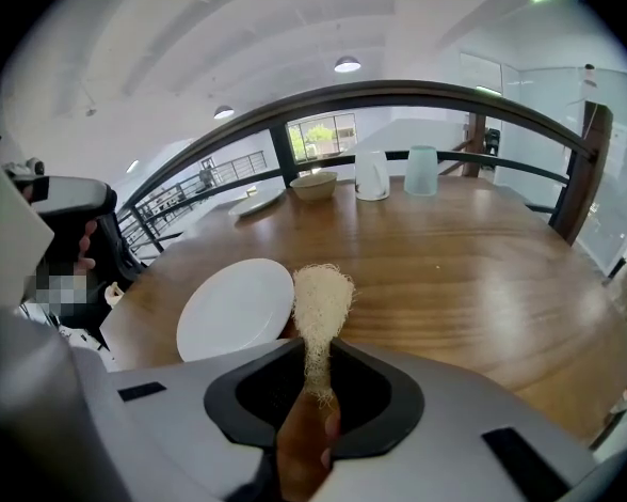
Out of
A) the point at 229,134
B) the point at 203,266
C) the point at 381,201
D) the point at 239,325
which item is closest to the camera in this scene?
the point at 239,325

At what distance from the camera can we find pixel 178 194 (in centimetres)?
315.5

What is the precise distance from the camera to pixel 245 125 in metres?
0.452

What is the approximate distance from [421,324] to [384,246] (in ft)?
0.363

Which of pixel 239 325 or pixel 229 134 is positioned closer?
pixel 239 325

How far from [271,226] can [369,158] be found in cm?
23.5

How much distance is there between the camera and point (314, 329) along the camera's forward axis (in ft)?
0.336

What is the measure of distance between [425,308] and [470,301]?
0.048 metres

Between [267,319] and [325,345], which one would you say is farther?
[267,319]

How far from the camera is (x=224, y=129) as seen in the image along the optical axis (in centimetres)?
46.5

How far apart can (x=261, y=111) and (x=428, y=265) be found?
0.606 meters

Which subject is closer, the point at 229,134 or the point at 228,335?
the point at 228,335

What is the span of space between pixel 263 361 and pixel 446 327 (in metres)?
0.140

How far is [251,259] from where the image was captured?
0.246 meters

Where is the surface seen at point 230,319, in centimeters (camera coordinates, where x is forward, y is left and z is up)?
(16.0, 9.1, -7.4)

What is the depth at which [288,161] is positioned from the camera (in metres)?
0.535

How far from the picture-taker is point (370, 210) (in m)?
0.283

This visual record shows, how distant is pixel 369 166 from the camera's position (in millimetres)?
284

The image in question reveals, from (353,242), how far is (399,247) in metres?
0.062

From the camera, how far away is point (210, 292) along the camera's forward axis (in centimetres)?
19.6

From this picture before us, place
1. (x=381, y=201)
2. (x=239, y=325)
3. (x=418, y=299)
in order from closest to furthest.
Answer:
(x=418, y=299)
(x=239, y=325)
(x=381, y=201)

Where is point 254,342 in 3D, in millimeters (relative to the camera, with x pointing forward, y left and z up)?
(133, 55, -83)

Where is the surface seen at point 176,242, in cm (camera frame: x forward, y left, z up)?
(41.7, 41.7, 2.8)
